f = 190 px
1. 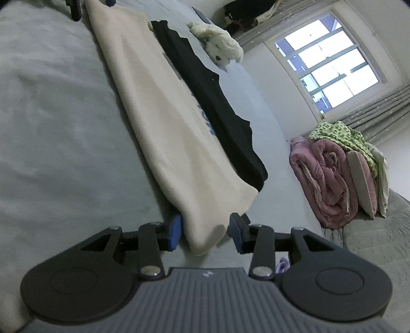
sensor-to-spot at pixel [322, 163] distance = 85.9 cm
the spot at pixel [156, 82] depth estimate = 19.7 cm
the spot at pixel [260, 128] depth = 63.4 cm
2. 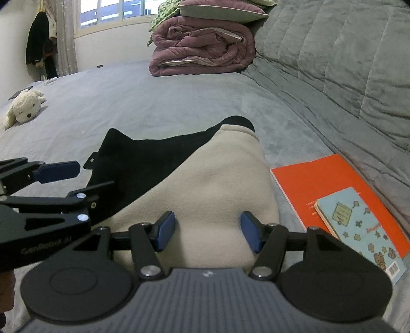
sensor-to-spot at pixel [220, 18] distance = 68.3 cm
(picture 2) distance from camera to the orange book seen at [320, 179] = 25.8 cm
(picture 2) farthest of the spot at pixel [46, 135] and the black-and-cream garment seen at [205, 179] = The spot at pixel [46, 135]
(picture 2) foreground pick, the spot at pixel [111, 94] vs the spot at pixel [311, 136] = The spot at pixel [311, 136]
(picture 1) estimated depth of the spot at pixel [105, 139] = 12.8 cm
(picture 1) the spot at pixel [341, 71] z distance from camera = 195.6 cm
